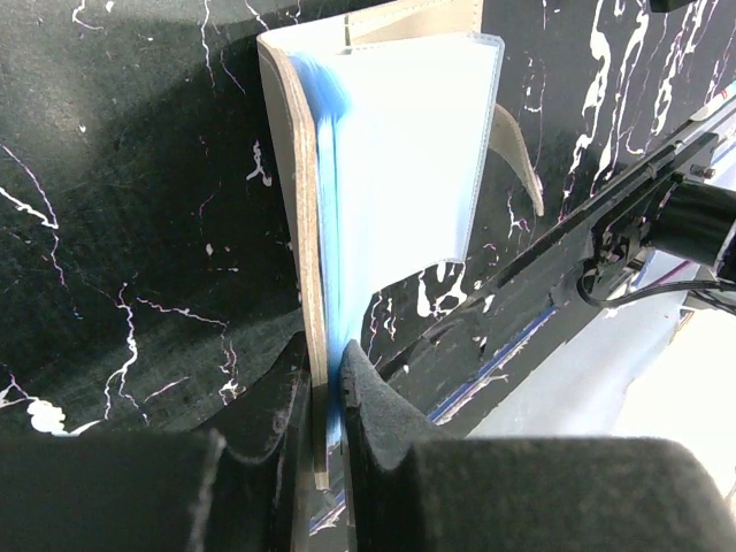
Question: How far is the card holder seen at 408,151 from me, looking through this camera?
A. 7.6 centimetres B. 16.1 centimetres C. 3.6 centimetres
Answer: B.

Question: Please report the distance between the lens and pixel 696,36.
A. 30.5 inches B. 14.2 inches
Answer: B.

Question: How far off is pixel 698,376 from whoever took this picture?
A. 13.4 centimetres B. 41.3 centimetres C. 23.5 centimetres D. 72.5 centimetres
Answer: D.

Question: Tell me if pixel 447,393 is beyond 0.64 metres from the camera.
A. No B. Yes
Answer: A.

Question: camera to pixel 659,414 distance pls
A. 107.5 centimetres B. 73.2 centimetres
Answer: B.

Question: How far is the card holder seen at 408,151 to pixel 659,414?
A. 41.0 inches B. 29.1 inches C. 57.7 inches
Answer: B.

